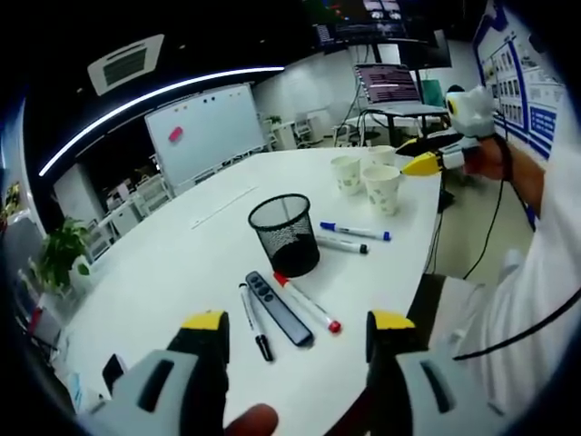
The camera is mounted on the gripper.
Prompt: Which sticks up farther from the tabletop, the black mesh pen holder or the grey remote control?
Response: The black mesh pen holder.

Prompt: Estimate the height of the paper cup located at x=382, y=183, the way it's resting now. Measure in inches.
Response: 3.2 in.

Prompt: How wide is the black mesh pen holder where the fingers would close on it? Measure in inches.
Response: 2.7 in.

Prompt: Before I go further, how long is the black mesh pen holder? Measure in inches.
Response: 4.9 in.

